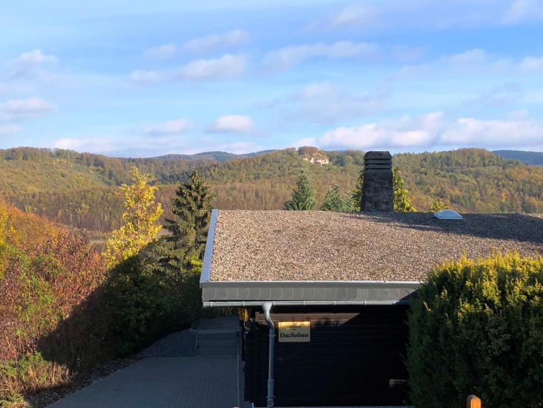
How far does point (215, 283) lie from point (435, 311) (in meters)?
3.09

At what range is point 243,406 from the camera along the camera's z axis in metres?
11.1

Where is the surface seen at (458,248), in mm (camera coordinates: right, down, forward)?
(3179, 751, 10487)

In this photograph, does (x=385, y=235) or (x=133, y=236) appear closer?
(x=385, y=235)

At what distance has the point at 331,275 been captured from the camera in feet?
29.4

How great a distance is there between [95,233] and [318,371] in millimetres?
56501

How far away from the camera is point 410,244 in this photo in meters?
10.7

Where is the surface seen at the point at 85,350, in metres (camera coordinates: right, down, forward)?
(-4.47, 3.54, 15.38)

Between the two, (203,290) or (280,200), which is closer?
(203,290)

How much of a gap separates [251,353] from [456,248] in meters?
3.87

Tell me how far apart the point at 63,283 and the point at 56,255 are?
0.71 m

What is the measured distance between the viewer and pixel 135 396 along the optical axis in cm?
1261

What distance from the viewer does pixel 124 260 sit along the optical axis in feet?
58.4

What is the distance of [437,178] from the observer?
7598 centimetres

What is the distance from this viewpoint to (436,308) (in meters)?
6.73

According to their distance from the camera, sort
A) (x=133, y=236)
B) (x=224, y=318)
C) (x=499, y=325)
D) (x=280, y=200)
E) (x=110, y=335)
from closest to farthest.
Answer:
(x=499, y=325), (x=110, y=335), (x=224, y=318), (x=133, y=236), (x=280, y=200)

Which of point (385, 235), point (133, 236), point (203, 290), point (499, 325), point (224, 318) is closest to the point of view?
point (499, 325)

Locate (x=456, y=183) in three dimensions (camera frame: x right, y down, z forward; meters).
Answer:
(21.90, -2.39, 73.12)

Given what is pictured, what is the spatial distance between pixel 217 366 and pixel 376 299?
25.3 ft

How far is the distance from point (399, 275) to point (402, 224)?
3.68 metres

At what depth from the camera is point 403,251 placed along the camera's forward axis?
10184 mm

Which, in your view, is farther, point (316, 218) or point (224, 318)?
point (224, 318)

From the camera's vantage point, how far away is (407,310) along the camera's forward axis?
9429 millimetres
